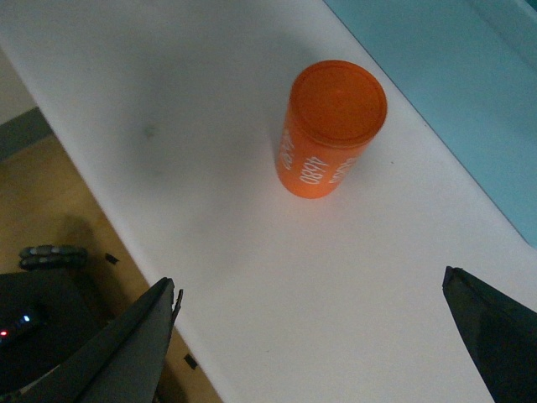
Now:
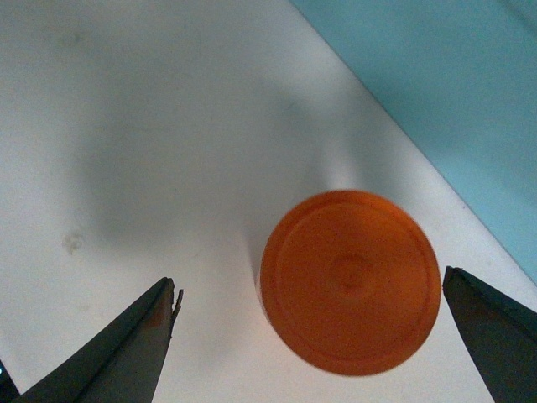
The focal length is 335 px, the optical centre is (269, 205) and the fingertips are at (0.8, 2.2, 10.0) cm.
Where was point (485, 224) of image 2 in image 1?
[437, 134]
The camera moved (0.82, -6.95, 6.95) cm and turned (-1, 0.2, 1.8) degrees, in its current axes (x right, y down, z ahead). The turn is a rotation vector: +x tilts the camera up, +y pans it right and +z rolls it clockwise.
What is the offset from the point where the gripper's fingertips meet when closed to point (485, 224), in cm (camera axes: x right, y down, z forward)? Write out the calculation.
In image 1: (437, 134)
Lens distortion: small
Without the rotation = (437, 134) rotated by (1, -0.2, -1.8) degrees = (434, 123)
Disparity in y = 123 - 224 = -101 px
Pixels from centre = 123 - 205 = -82 px
Depth = (focal length · move down - pixels from centre · move ahead) / disparity = (335 · (-6.95) - (-82) · 6.95) / (-101) = (-2328.25 - (-569.9)) / (-101) = -1758.35 / (-101) = 17.4 cm
Right of the camera ≈ 11.4 cm
Down from the camera ≈ 1.0 cm
Offset = (right, down, depth) - fingertips = (11.4, 1.0, 17.4) - (0.8, 2.2, 10.0) = (10.6, -1.2, 7.4) cm
Would closing now pinch that exact spot? no
